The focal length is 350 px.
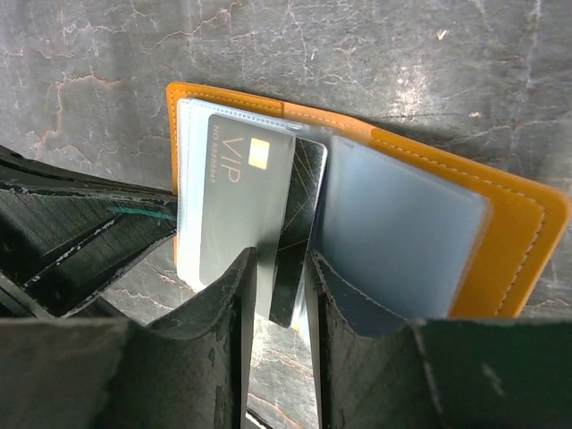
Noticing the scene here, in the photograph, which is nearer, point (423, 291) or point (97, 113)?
point (423, 291)

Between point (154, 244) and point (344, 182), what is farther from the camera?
point (154, 244)

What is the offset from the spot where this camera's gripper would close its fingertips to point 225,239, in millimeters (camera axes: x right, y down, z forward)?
(-24, -7, 9)

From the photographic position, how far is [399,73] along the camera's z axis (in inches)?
4.49

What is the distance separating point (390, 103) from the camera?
0.118m

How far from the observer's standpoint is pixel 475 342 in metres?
0.033

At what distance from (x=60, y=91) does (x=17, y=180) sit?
0.446 feet

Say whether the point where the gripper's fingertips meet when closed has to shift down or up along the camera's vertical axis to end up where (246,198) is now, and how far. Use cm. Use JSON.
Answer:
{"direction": "up", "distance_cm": 2.5}

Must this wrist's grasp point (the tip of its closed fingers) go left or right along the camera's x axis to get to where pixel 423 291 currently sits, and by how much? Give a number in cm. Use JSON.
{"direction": "right", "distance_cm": 4.5}

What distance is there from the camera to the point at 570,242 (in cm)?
10.1

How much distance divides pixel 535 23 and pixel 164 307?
24.5 cm

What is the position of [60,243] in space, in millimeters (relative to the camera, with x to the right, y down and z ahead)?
(-100, 12, 155)

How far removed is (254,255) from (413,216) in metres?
0.065

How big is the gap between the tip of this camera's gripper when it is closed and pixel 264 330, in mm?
62

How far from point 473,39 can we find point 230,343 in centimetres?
10.6

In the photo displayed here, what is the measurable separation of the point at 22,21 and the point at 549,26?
30.5 cm

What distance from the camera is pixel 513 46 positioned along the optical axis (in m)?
0.095

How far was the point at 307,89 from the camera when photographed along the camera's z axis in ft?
0.441

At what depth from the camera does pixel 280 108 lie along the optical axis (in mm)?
141

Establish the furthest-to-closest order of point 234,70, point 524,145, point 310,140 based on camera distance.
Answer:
point 234,70, point 310,140, point 524,145

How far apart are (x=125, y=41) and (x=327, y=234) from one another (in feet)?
0.502

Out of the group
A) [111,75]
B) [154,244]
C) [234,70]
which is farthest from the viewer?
[111,75]

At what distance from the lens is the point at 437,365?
0.032m

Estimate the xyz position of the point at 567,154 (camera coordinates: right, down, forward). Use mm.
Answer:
(78, -17, 96)

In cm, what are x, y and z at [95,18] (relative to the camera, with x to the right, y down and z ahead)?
(-10.7, -11.1, 19.5)

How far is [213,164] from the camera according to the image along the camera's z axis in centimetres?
14.9

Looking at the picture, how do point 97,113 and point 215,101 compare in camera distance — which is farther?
point 97,113
